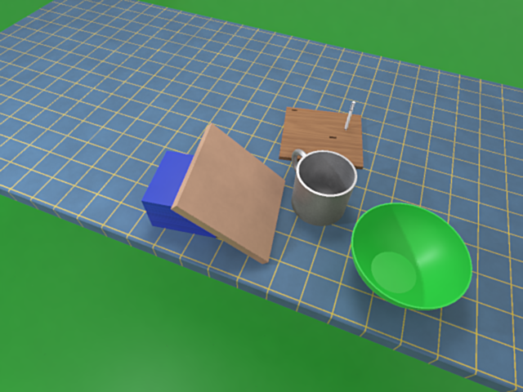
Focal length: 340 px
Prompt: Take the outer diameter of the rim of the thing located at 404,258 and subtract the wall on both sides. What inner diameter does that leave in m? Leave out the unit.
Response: 0.15

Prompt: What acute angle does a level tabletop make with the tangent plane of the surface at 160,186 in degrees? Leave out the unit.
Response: 0

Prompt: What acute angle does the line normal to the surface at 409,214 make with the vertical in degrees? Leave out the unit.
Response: 70

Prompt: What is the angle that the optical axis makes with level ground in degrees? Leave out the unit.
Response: 53

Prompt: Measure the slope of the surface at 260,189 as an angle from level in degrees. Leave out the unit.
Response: 41

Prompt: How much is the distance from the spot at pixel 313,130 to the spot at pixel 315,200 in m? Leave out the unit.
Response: 0.22

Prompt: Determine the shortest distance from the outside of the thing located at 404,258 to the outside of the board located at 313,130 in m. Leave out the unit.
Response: 0.14

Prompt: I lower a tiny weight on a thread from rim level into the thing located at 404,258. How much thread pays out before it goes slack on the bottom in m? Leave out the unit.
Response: 0.07

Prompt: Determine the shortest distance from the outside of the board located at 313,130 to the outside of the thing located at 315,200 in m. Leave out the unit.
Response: 0.04

